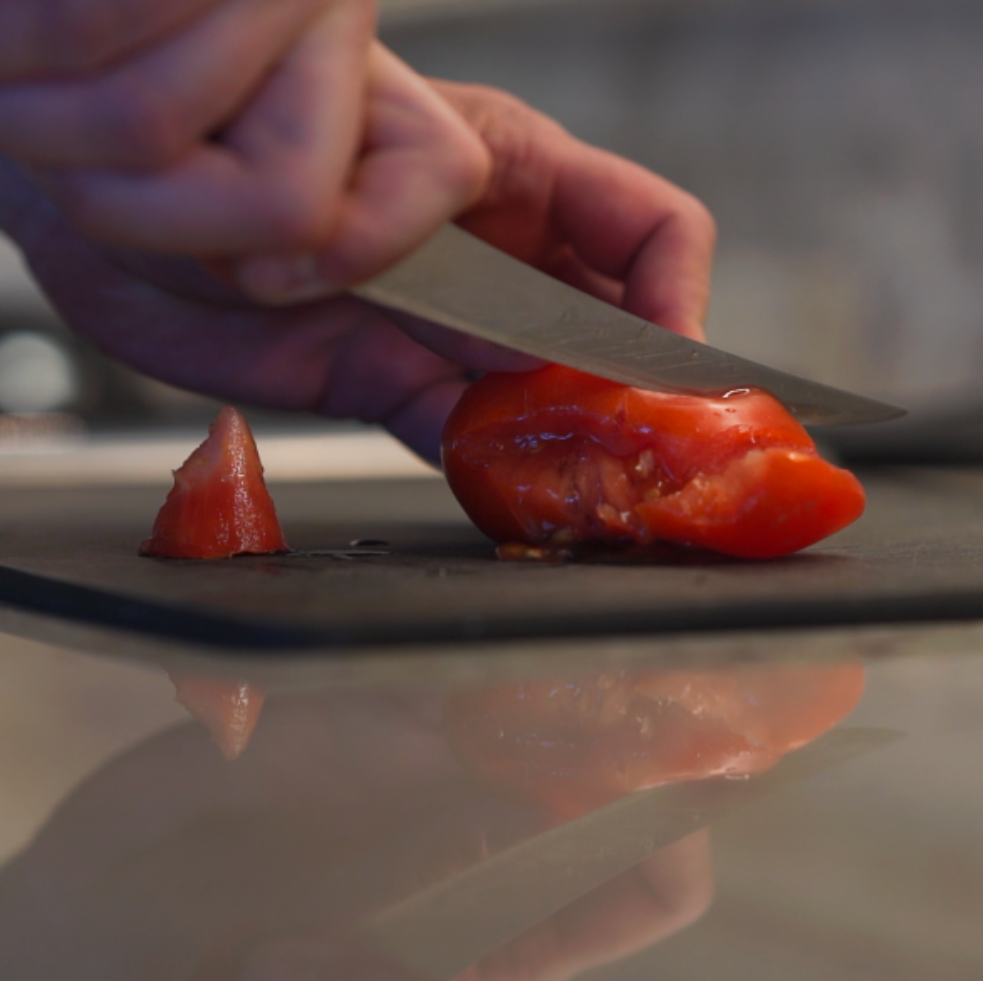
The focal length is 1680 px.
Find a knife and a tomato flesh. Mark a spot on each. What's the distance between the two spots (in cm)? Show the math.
Knife: at (587, 331), depth ~ 31.7 cm
Tomato flesh: at (641, 467), depth ~ 32.9 cm
Difference across the image ~ 2.8 cm
Depth difference = 32.9 - 31.7 = 1.2 cm
Distance = sqrt(difference across the image**2 + depth difference**2) = sqrt(2.8**2 + 1.2**2) = 3.0 cm
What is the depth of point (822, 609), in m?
0.266
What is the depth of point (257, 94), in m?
0.254
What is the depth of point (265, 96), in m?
0.254
